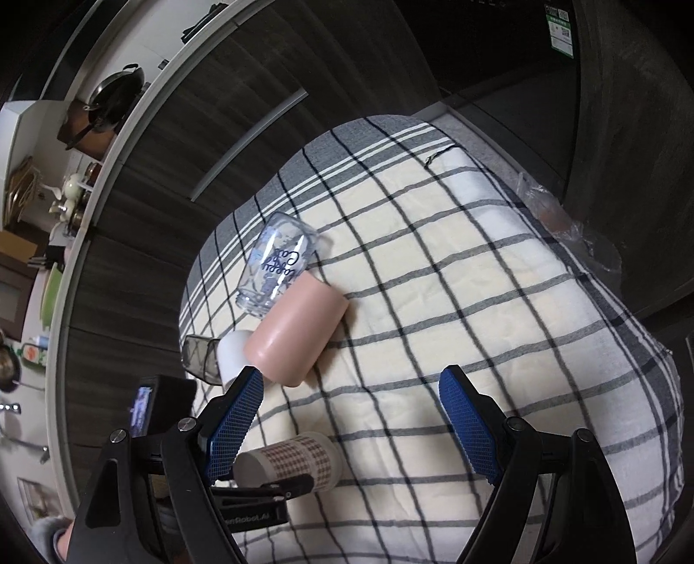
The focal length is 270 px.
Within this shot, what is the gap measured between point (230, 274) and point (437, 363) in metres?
0.365

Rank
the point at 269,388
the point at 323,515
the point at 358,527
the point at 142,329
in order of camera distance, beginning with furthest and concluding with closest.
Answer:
the point at 142,329 > the point at 269,388 > the point at 323,515 > the point at 358,527

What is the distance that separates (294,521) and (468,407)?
1.023 ft

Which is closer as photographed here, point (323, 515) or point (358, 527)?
point (358, 527)

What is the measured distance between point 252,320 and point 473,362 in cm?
29.4

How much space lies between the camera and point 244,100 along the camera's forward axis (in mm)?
617

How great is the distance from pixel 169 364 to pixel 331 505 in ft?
3.130

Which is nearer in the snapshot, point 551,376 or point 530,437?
point 530,437

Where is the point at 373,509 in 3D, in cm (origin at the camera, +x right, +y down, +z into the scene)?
(2.2, 21.5, 21.0)

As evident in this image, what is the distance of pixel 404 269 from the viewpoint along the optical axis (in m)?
0.270

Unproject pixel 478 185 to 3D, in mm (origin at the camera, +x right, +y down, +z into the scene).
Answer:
(138, -123, 251)

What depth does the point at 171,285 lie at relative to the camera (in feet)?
3.447

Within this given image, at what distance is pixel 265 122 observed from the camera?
28.16 inches

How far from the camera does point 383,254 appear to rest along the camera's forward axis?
0.944ft

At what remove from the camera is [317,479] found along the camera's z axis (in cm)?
21.3

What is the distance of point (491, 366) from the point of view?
20.3 centimetres

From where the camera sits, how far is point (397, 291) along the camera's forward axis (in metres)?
0.268
